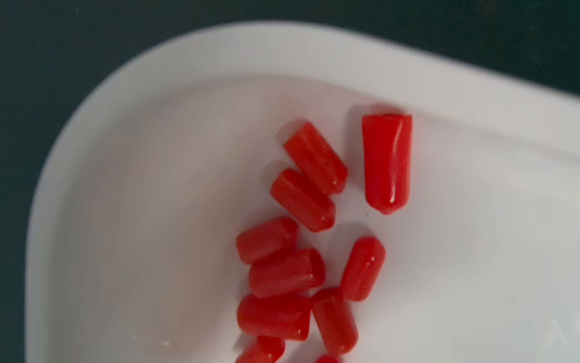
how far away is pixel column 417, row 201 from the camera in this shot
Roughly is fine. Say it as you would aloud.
Eleven centimetres
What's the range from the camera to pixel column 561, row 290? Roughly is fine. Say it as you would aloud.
Ten centimetres
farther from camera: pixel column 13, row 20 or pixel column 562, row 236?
Pixel column 13, row 20
